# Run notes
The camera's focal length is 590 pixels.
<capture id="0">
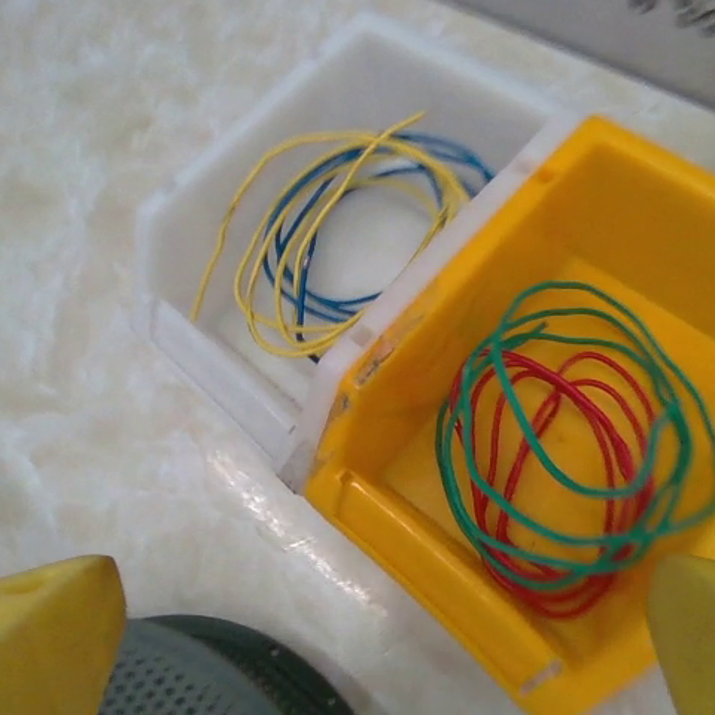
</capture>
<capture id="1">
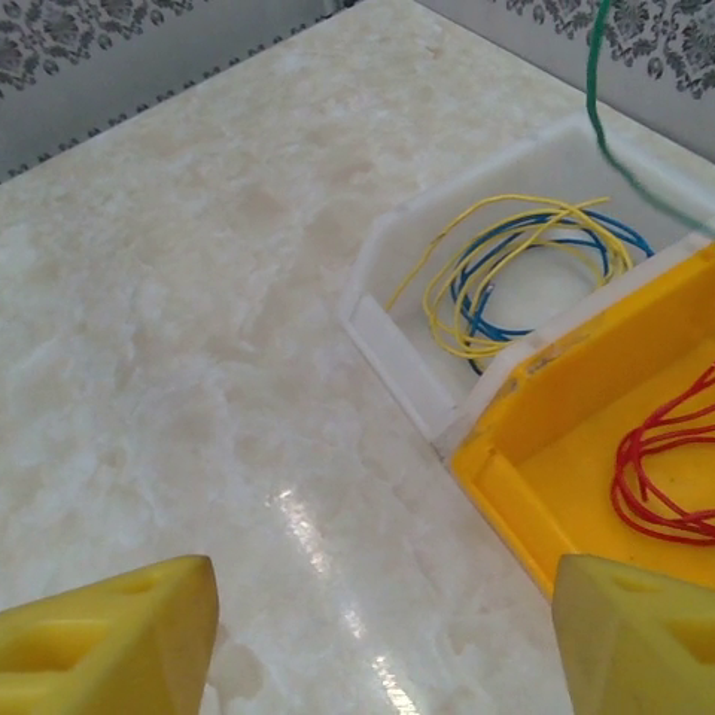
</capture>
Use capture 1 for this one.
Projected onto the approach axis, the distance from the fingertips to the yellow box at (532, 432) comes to 172 millimetres.
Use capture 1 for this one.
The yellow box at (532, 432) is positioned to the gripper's right.
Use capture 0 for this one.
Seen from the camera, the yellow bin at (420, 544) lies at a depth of 204 millimetres.
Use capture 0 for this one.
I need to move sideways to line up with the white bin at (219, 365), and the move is 69 millimetres to the left.
